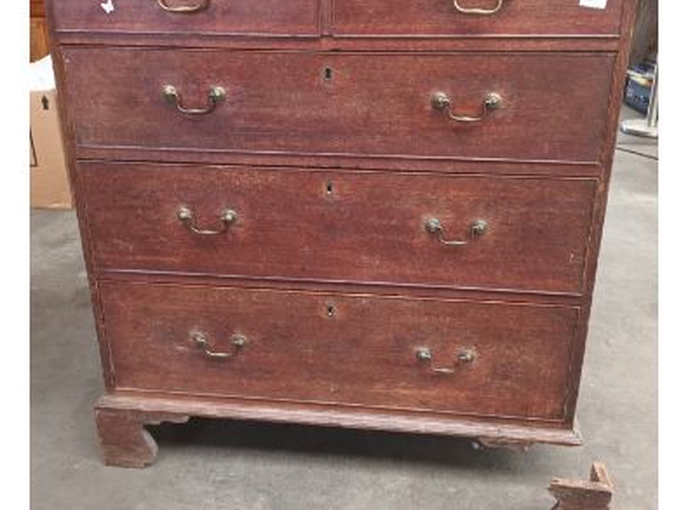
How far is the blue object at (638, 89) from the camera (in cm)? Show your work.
Endpoints: (645, 63), (639, 114)
True size ≈ 35.6 cm
Size in pixels = √((645 − 639)² + (114 − 63)²) = 51 px
Focal length ≈ 620 px
Depth = focal length × true size / size in pixels = 620 × 35.6 / 51 = 432.8 cm
